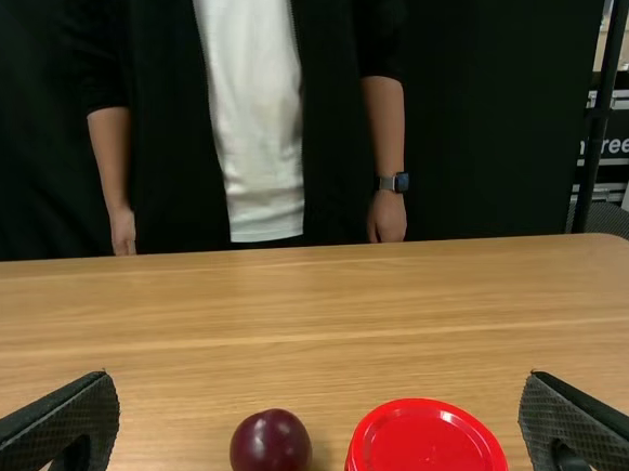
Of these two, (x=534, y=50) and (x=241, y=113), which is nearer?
(x=241, y=113)

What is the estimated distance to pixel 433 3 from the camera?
850mm

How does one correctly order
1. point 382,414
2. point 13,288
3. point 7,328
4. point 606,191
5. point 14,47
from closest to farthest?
1. point 382,414
2. point 7,328
3. point 13,288
4. point 14,47
5. point 606,191

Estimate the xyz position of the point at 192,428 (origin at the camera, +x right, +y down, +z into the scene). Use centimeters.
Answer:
(-9.7, 15.3, 32.8)

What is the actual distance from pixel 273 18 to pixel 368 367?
485 mm

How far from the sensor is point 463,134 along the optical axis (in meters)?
0.946

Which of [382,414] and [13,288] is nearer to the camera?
[382,414]

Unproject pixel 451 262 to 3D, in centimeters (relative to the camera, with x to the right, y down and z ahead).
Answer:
(18.8, 3.7, 57.4)

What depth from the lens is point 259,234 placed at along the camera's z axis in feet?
2.311

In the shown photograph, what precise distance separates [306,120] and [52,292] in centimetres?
42.8

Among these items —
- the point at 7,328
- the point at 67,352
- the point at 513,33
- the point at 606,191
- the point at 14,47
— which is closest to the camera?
the point at 67,352

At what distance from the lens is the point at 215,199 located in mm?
674

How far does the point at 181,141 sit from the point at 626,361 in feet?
1.984

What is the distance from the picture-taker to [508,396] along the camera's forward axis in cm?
34.1

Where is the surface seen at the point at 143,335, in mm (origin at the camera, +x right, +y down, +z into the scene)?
(-184, 107, 449)

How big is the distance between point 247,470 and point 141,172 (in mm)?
527

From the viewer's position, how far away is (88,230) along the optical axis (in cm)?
76.4

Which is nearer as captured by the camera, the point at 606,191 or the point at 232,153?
the point at 232,153

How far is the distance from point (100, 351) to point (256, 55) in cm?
43.6

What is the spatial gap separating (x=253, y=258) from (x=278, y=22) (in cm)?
33.8

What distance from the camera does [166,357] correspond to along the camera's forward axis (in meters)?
0.411

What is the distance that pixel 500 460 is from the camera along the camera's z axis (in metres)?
0.156

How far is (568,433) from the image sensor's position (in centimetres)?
7.5
